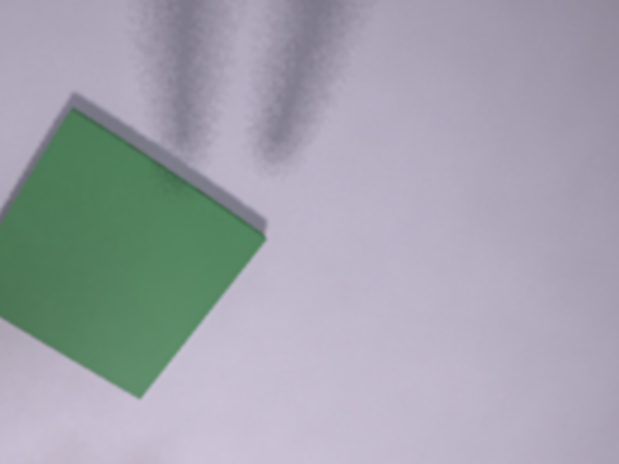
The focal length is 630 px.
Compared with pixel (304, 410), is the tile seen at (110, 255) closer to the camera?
yep
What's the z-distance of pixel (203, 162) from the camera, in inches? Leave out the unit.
5.2
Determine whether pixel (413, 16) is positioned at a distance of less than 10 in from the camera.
yep
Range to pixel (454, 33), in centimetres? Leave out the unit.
13.3
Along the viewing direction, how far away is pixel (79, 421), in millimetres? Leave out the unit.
145
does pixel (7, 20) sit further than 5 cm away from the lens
yep
